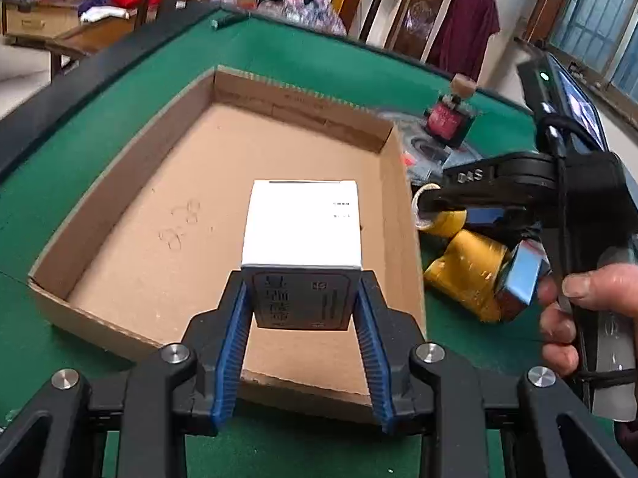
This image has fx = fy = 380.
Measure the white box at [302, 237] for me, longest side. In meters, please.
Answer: Approximately 0.053m.
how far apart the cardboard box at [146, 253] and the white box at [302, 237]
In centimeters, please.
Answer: 14.9cm or so.
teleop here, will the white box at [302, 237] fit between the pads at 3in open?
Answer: yes
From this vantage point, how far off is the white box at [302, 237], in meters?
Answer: Approximately 0.112m.
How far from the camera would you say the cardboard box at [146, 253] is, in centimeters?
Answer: The cardboard box at [146, 253] sits about 22.0cm away.
